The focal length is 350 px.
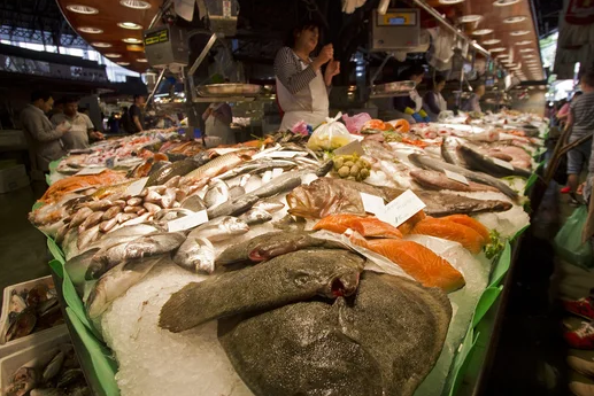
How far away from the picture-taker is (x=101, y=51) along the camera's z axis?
10237 millimetres

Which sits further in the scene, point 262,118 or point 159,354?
point 262,118

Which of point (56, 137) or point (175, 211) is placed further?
point (56, 137)

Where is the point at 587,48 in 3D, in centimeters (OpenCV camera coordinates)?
(822, -422, 934)

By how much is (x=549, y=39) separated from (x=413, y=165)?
40045 mm

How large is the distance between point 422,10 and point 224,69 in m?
4.15

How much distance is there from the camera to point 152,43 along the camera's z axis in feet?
13.7

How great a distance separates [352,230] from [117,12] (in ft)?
22.2

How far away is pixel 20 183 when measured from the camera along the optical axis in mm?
10571

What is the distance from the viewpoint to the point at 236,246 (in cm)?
146

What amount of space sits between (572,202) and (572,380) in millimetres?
6205

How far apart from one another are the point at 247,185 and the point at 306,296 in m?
1.68

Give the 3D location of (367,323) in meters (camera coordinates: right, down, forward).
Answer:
(0.19, 0.34, 0.93)

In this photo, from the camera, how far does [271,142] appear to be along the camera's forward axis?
3531 mm

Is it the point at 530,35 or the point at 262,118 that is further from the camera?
the point at 530,35

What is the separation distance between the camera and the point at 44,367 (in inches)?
90.9

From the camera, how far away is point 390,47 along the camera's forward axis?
5.51m

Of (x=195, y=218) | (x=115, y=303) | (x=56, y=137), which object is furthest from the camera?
(x=56, y=137)

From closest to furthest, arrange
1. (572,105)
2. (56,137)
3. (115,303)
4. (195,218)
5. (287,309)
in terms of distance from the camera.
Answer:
(287,309)
(115,303)
(195,218)
(572,105)
(56,137)

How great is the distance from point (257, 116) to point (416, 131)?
2.97m

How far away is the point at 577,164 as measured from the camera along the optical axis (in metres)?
5.99

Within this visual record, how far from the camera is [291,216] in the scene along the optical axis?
6.51 feet

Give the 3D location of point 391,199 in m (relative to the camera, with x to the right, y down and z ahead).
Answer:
(0.59, 0.01, 2.13)
